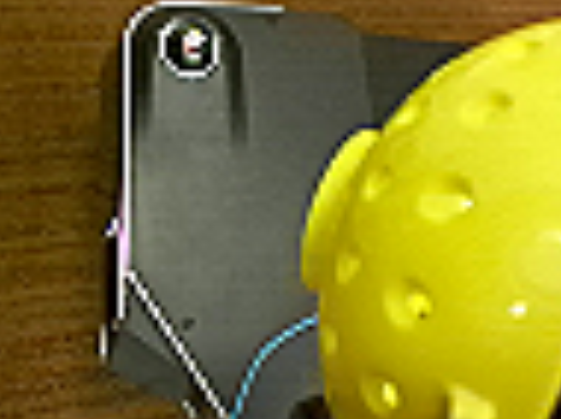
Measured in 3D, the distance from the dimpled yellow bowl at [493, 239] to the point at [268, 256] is 0.38 meters.
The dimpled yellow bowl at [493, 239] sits 0.08 meters from the camera.
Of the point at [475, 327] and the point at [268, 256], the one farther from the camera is the point at [268, 256].
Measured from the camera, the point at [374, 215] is 0.10 meters away.
